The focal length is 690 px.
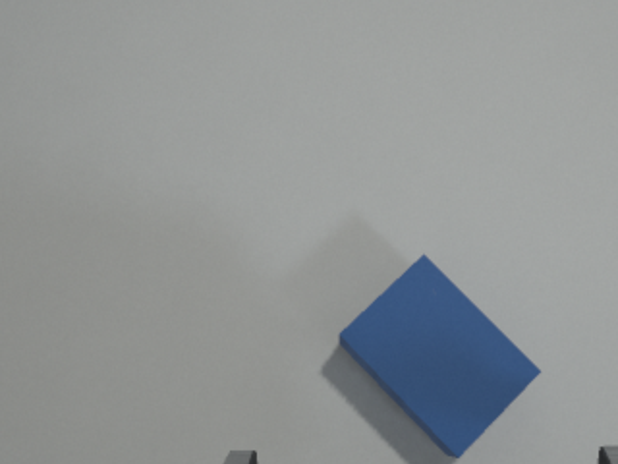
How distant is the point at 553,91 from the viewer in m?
0.23

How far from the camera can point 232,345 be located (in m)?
0.21

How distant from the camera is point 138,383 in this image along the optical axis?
21.0 centimetres

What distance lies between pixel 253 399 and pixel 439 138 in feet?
0.34

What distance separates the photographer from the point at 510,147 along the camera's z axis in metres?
0.23

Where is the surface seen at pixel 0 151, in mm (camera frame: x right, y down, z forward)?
(-94, -24, 232)

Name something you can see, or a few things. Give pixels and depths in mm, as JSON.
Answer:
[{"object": "block", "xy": [439, 356], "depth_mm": 187}]

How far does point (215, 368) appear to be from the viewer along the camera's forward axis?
0.21 meters

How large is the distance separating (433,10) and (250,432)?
0.15 m

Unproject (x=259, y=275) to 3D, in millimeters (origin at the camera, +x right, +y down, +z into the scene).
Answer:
(-15, 14, 217)

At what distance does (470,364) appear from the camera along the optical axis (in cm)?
18.6

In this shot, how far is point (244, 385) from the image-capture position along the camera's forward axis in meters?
0.21

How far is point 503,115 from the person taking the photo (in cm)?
23.0
